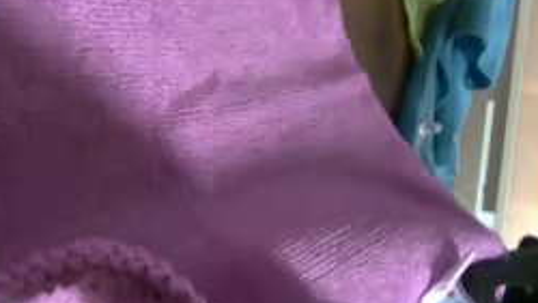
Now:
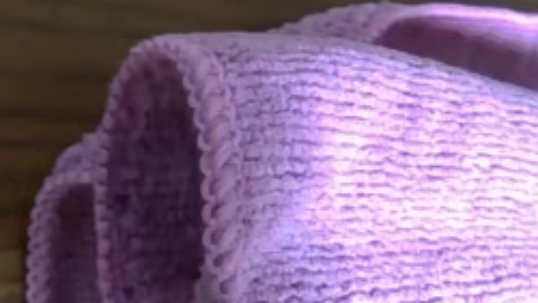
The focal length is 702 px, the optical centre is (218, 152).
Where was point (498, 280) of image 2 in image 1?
out of view
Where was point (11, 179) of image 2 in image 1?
out of view
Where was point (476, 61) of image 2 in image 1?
out of view
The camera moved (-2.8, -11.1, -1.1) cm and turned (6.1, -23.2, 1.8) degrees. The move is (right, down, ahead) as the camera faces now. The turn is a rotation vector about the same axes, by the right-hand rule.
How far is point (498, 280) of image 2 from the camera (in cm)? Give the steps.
Match in image 1: out of view, so can't triangulate
Depth ~ 14.1 cm
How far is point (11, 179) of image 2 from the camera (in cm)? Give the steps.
Match in image 1: out of view, so can't triangulate
Depth ~ 12.0 cm
